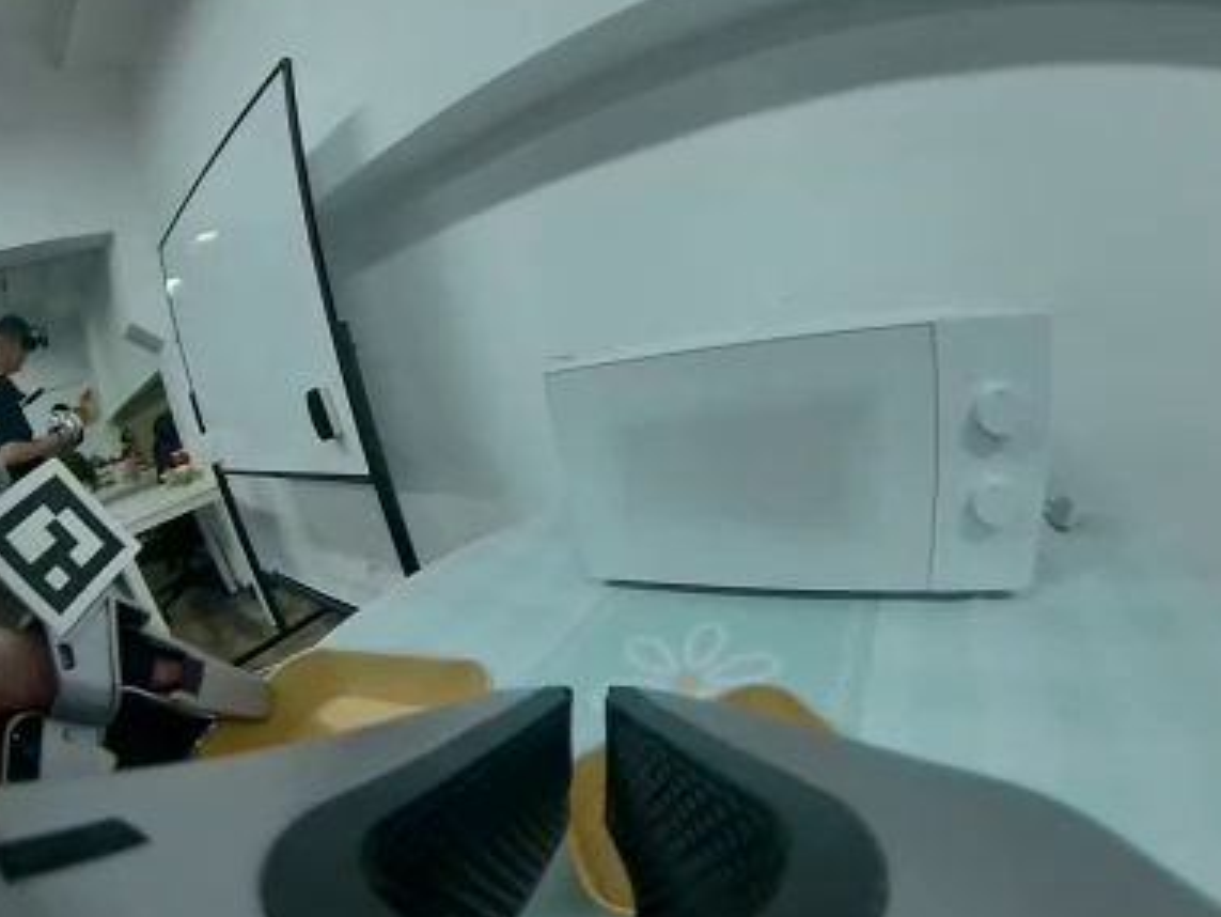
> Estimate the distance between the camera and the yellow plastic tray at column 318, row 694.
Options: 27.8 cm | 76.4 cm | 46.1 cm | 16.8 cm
27.8 cm
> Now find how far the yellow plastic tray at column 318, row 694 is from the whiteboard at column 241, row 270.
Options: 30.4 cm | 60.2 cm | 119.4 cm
119.4 cm
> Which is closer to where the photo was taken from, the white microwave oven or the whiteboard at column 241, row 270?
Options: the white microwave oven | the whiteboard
the white microwave oven
